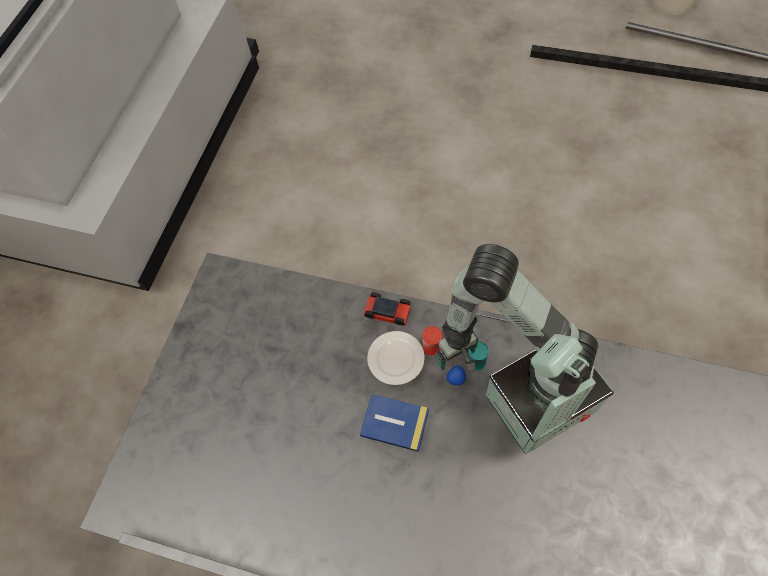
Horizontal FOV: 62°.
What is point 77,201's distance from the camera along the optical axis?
2.66 metres

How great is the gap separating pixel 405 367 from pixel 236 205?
1756mm

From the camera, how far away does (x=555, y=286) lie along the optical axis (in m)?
3.04

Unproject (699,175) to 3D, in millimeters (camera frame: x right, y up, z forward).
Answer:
(1627, 580, 3280)

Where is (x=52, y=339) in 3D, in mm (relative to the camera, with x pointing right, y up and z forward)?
(-1598, -248, 3067)

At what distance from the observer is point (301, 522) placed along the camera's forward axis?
1802 millimetres

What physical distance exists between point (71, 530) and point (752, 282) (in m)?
3.22

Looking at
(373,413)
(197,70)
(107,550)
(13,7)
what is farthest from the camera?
(197,70)

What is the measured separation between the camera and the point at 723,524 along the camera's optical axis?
1733mm

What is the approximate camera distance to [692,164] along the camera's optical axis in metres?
3.31

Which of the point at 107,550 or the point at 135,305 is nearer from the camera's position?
the point at 107,550

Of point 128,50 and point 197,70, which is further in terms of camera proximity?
point 197,70

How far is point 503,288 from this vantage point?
1.32 metres

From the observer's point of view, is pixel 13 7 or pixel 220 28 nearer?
pixel 13 7

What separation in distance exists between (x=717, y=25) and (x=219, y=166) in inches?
119.00

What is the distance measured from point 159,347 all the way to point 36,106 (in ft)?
3.86

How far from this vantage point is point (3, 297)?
3.19 meters

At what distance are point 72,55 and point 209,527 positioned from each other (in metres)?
1.88

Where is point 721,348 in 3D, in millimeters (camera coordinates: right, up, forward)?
(1509, -270, 2844)

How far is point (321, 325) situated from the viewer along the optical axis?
2.08 metres

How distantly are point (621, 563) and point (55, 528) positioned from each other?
2.24 m

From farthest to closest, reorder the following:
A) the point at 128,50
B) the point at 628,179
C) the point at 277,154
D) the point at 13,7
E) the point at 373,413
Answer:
the point at 277,154
the point at 628,179
the point at 128,50
the point at 13,7
the point at 373,413

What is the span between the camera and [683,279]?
301.2cm
